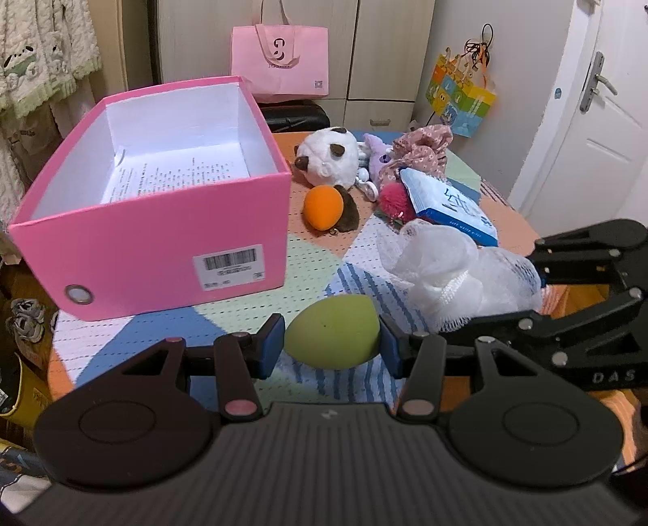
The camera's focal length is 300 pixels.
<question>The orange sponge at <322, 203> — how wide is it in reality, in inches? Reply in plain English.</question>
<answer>From the image, the width of the orange sponge at <322, 203> is estimated at 1.5 in.</answer>
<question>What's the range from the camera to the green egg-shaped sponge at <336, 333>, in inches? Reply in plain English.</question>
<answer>The camera sees the green egg-shaped sponge at <336, 333> at a depth of 5.6 in.</answer>
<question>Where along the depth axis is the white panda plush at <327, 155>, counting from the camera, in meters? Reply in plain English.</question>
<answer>The white panda plush at <327, 155> sits 0.319 m from the camera.</answer>
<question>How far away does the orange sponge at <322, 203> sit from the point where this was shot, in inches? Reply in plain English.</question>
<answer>The estimated depth of the orange sponge at <322, 203> from the camera is 11.3 in.</answer>
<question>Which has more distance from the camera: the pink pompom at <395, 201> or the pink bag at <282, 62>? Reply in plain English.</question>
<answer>Comparing the pink bag at <282, 62> with the pink pompom at <395, 201>, the object at greater depth is the pink bag.</answer>
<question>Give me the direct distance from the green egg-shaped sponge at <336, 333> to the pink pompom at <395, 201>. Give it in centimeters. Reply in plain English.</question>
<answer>The distance of the green egg-shaped sponge at <336, 333> from the pink pompom at <395, 201> is about 19.9 cm.</answer>
